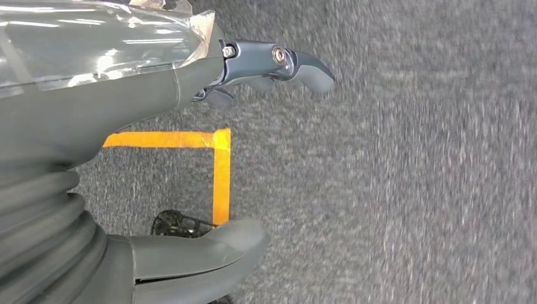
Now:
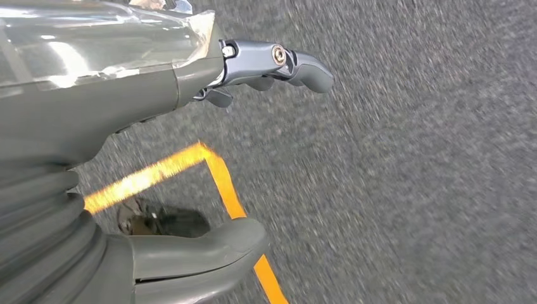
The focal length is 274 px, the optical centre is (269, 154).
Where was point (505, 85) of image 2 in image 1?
out of view
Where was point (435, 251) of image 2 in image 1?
out of view
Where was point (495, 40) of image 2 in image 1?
out of view
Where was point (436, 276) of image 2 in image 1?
out of view
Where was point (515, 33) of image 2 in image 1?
out of view
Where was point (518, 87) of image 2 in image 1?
out of view
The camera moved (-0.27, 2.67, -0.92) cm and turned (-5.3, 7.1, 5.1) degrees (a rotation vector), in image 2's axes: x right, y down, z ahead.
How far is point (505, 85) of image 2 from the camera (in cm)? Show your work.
Same point in image 1: out of view, so can't triangulate
Estimated depth ≈ 47.7 cm
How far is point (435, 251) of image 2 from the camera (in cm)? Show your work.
Same point in image 1: out of view, so can't triangulate
Estimated depth ≈ 48.8 cm
